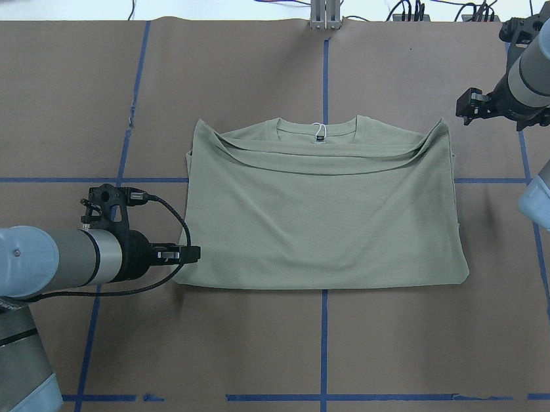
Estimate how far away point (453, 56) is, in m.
1.016
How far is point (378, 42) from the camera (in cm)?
102.5
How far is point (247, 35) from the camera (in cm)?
102.6
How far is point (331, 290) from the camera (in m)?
0.818
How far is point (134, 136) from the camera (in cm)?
93.1
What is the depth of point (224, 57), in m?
0.998
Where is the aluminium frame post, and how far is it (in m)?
(325, 14), 0.991 m
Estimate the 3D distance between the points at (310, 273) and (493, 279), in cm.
33.1
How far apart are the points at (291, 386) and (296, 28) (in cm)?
76.1
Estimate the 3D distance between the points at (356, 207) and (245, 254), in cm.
22.1
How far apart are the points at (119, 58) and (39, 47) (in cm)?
18.6
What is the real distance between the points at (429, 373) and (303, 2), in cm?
97.2
